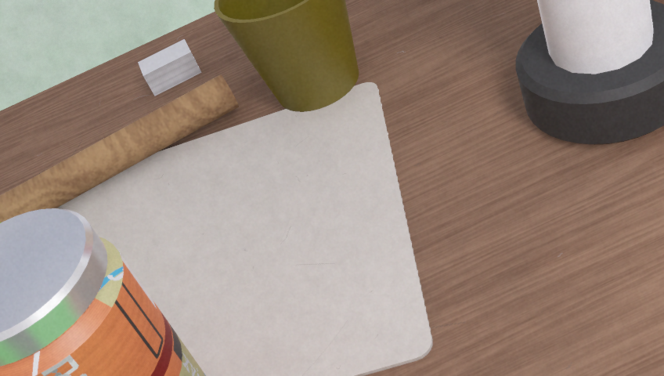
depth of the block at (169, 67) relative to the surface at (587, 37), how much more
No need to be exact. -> 21 cm.
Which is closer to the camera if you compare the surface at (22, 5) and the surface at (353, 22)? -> The surface at (353, 22).
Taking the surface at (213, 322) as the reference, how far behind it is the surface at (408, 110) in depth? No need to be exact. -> 8 cm.
